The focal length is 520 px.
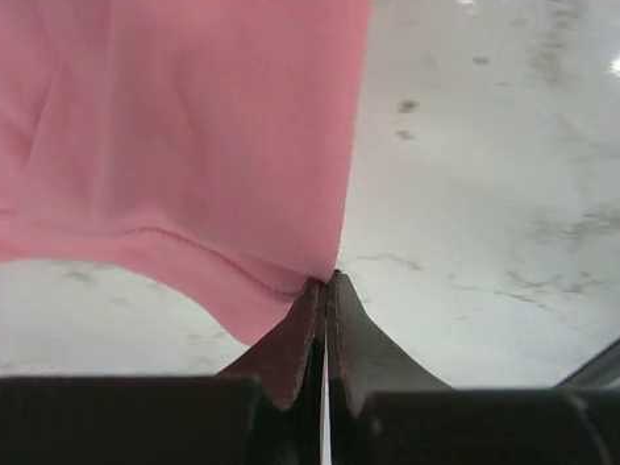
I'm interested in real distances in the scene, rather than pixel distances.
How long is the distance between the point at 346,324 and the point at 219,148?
9.4 cm

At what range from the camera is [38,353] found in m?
0.27

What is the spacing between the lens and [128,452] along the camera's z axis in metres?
0.03

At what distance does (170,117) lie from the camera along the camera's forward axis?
17.1 cm

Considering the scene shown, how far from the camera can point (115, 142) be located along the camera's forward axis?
0.17 metres

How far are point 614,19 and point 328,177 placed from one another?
102mm

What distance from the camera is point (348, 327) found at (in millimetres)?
102

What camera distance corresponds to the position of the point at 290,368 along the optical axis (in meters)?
0.08

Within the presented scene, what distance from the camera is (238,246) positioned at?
0.19 m

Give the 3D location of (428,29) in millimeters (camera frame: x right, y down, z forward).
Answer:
(36, -62, 154)

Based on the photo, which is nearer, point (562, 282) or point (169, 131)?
point (169, 131)

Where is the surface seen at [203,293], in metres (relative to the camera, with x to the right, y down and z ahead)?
(-0.044, 0.025, 0.216)

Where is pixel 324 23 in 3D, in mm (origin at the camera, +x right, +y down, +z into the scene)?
(4, -61, 149)

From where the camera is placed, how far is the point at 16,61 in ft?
0.53

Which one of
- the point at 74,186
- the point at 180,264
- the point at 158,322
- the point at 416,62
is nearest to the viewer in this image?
the point at 416,62

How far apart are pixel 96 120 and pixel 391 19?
102 millimetres

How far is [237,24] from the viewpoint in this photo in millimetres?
152

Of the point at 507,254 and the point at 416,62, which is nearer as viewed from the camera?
the point at 416,62

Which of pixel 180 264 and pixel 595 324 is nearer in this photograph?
pixel 180 264

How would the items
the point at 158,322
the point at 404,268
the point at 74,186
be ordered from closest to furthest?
the point at 74,186 → the point at 404,268 → the point at 158,322

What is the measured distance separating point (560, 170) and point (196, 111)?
0.447ft

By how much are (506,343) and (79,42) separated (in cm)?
24.4

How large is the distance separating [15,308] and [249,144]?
15.1 cm
